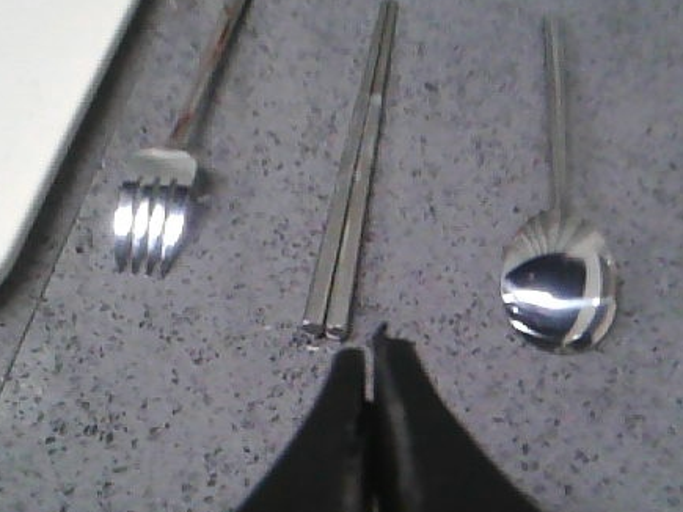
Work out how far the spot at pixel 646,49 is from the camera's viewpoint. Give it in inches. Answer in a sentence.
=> From the viewpoint of this photo, the spot at pixel 646,49 is 13.1 inches away.
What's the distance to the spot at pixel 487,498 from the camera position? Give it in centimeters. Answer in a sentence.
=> From the lens, the spot at pixel 487,498 is about 7.6 centimeters away.
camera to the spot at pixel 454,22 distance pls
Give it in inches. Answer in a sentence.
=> The spot at pixel 454,22 lies at roughly 13.5 inches from the camera.
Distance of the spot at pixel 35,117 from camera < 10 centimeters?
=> No
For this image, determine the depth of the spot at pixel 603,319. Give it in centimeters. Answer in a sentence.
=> Seen from the camera, the spot at pixel 603,319 lies at a depth of 24.4 centimeters.
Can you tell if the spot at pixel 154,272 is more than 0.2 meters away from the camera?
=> Yes
